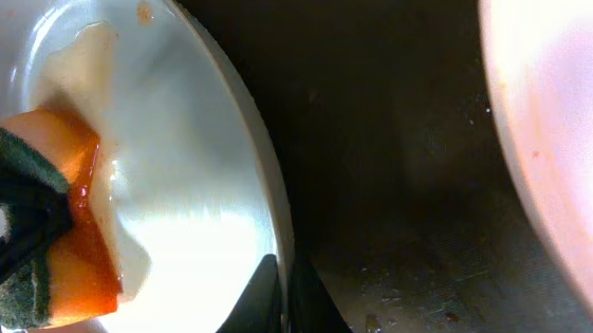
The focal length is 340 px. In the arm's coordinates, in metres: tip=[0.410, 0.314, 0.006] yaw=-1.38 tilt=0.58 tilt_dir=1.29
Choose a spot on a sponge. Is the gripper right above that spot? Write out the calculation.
Sponge: pixel (38, 146)
Going straight down, the gripper lands at: (305, 254)
Gap right in the image ≈ -0.120 m
Gap up in the image ≈ 0.025 m
Image right, in the arm's axes = (cos(yaw), sin(yaw)) = (cos(-1.38), sin(-1.38)) = (0.190, -0.982)
Image up, in the arm's axes = (-sin(yaw), cos(yaw)) = (0.982, 0.190)
Move = gap right * image right + gap up * image up = -0.120 * (0.190, -0.982) + 0.025 * (0.982, 0.190) = (0.002, 0.123) m
Goal = tip + move = (0.410, 0.314) + (0.002, 0.123) = (0.412, 0.437) m
Distance to move = sqrt(0.002^2 + 0.123^2) = 0.123 m
Lined up (within 0.02 m)? 0.123 >= 0.02, so no
